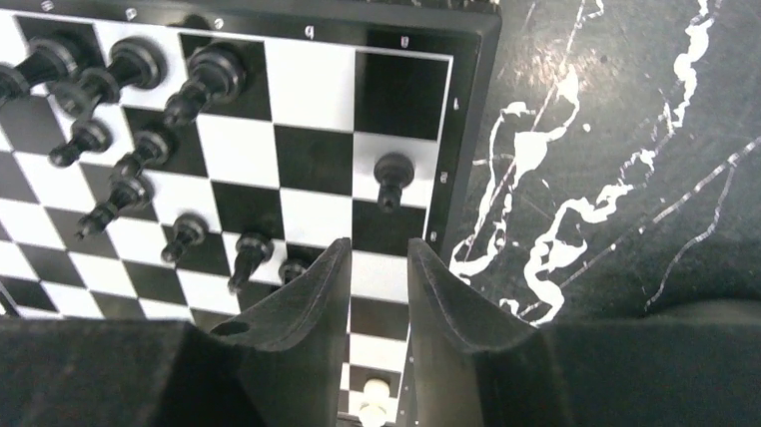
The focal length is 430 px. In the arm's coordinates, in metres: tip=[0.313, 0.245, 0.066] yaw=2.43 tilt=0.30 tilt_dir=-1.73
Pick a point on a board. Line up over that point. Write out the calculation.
Board: at (366, 90)
Spot straight below the gripper: (385, 220)
Gap right in the image ≈ -0.010 m
Gap up in the image ≈ 0.043 m
Image right, in the arm's axes = (cos(yaw), sin(yaw)) = (cos(2.43), sin(2.43)) = (-0.757, 0.653)
Image up, in the arm's axes = (-sin(yaw), cos(yaw)) = (-0.653, -0.757)
Move = gap right × image right + gap up × image up = -0.010 × (-0.757, 0.653) + 0.043 × (-0.653, -0.757) = (-0.021, -0.039) m
Target = tip + move = (0.313, 0.245) + (-0.021, -0.039) = (0.292, 0.206) m
Distance to move = √((-0.021)² + (-0.039)²) = 0.044 m
Already lined up (within 0.02 m)? 0.044 ≥ 0.02, so no
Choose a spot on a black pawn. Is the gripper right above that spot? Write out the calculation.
Black pawn: at (90, 132)
Spot straight below the gripper: (385, 220)
Gap right in the image ≈ -0.123 m
Gap up in the image ≈ 0.021 m
Image right, in the arm's axes = (cos(yaw), sin(yaw)) = (cos(2.43), sin(2.43)) = (-0.757, 0.653)
Image up, in the arm's axes = (-sin(yaw), cos(yaw)) = (-0.653, -0.757)
Move = gap right × image right + gap up × image up = -0.123 × (-0.757, 0.653) + 0.021 × (-0.653, -0.757) = (0.079, -0.096) m
Target = tip + move = (0.313, 0.245) + (0.079, -0.096) = (0.392, 0.149) m
Distance to move = √(0.079² + (-0.096)²) = 0.124 m
Lined up (within 0.02 m)? 0.124 ≥ 0.02, so no
